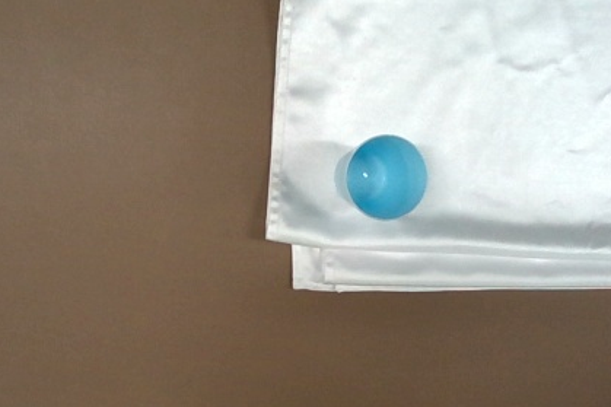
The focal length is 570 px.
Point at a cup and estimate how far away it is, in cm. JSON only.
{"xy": [384, 177], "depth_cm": 51.1}
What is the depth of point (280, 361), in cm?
60.3
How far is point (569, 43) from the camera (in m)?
0.571
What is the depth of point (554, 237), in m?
0.589
